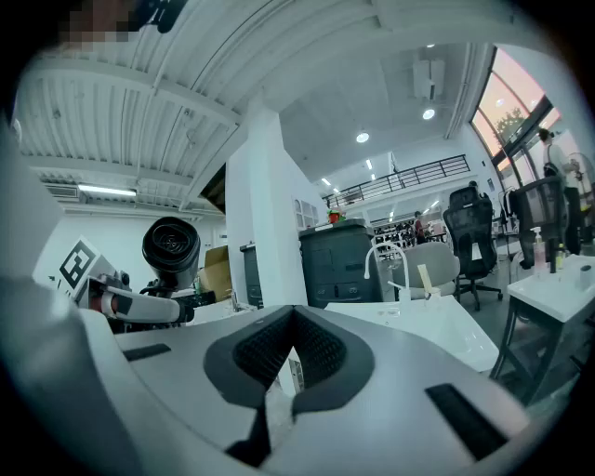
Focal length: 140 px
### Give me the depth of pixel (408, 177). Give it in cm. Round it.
approx. 461 centimeters

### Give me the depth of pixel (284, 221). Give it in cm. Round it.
approx. 97 centimeters

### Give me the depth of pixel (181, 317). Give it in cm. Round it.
approx. 14 centimeters

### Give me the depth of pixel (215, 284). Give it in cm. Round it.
approx. 158 centimeters

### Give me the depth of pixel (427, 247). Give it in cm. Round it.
approx. 62 centimeters

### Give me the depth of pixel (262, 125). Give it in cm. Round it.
approx. 104 centimeters

